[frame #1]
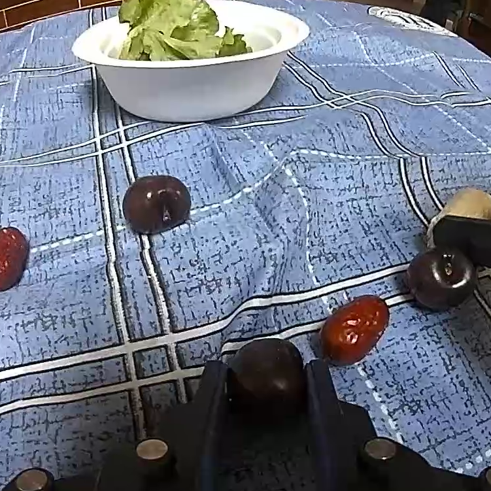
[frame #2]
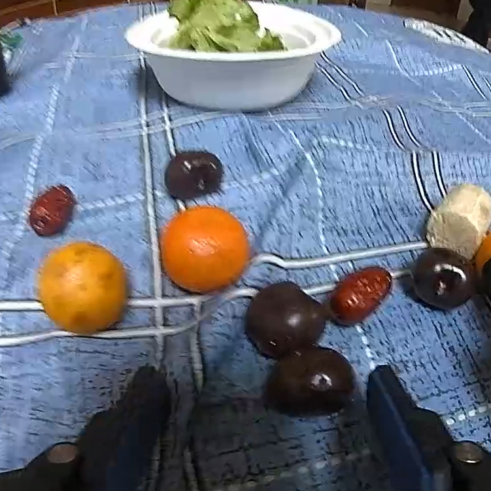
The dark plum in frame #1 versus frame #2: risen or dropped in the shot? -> Risen
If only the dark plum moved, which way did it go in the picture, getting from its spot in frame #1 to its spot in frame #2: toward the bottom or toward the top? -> Toward the bottom
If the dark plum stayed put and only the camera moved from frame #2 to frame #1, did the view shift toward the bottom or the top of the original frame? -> The bottom
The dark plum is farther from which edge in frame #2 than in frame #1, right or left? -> Left
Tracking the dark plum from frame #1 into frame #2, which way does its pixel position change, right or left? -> Right
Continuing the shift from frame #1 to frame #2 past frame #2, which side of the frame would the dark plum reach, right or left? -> Right
